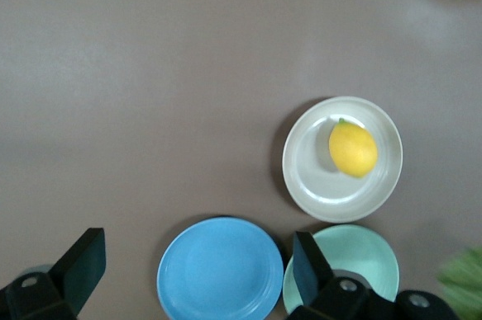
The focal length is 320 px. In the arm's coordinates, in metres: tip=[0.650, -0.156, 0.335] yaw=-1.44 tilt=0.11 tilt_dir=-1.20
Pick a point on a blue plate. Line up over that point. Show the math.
Blue plate: pixel (221, 268)
Spot straight below the gripper: (191, 152)
Gap right in the picture: about 0.044 m
Gap up in the picture: about -0.189 m
Picture right, in the arm's axes = (cos(yaw), sin(yaw)) = (cos(-1.44), sin(-1.44)) = (0.130, -0.991)
Picture up, in the arm's axes = (-sin(yaw), cos(yaw)) = (0.991, 0.130)
Move = gap right * picture right + gap up * picture up = 0.044 * (0.130, -0.991) + (-0.189) * (0.991, 0.130) = (-0.182, -0.068) m
New position = tip + move = (0.650, -0.156) + (-0.182, -0.068) = (0.468, -0.224) m
Distance to move = sqrt((-0.182)^2 + (-0.068)^2) = 0.194 m
Lined up to begin with (within 0.02 m)? 0.194 >= 0.02, so no
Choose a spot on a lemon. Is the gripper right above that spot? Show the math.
Lemon: pixel (352, 144)
Spot straight below the gripper: (191, 152)
Gap right in the picture: about 0.228 m
Gap up in the picture: about 0.012 m
Picture right, in the arm's axes = (cos(yaw), sin(yaw)) = (cos(-1.44), sin(-1.44)) = (0.130, -0.991)
Picture up, in the arm's axes = (-sin(yaw), cos(yaw)) = (0.991, 0.130)
Move = gap right * picture right + gap up * picture up = 0.228 * (0.130, -0.991) + 0.012 * (0.991, 0.130) = (0.042, -0.224) m
New position = tip + move = (0.650, -0.156) + (0.042, -0.224) = (0.692, -0.380) m
Distance to move = sqrt(0.042^2 + (-0.224)^2) = 0.228 m
Lined up (within 0.02 m)? 0.228 >= 0.02, so no
